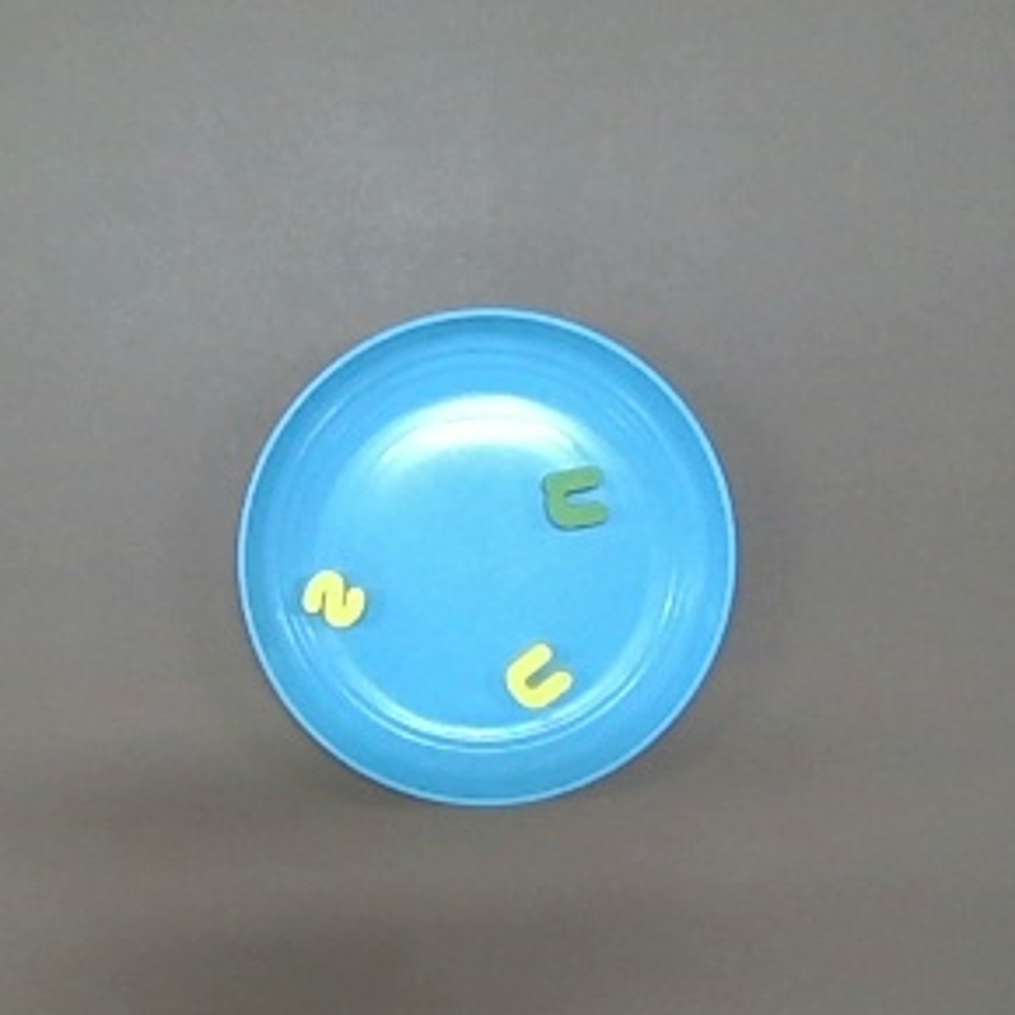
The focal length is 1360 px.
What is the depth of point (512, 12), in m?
0.524
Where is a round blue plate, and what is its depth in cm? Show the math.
Location: (428, 481)
Edges: (313, 383), (664, 734)
Span in the image = sqrt((664 - 313)**2 + (734 - 383)**2) = 496 px
Real span ~ 20.0 cm
Depth = focal length * real span / span in the image = 1360 * 20.0 / 496 = 54.8 cm
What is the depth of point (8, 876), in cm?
58.9
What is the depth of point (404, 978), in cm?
59.7
